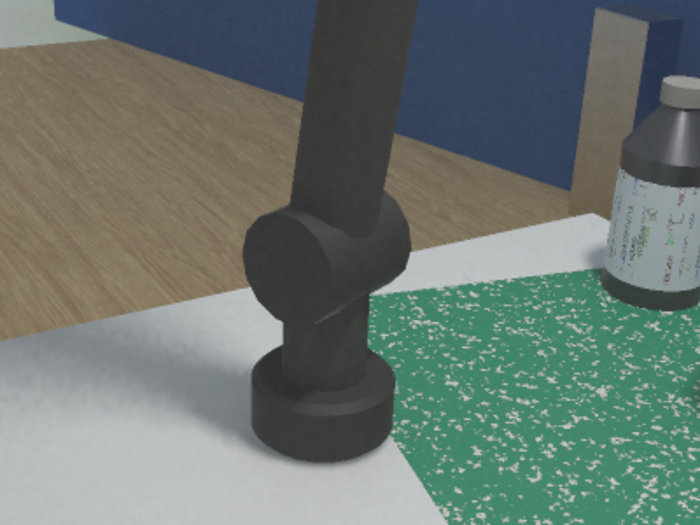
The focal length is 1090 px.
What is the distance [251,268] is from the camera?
53.7 cm

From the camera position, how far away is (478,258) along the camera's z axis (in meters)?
0.796

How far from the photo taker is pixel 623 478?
556 mm

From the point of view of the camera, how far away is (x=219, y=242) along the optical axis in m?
2.947

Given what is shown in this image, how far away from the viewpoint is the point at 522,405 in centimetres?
61.6

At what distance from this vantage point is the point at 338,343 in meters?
0.544

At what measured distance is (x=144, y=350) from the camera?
0.654m

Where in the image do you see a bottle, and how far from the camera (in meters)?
[667, 202], 0.698 meters

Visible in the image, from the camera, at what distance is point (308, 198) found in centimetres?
51.1
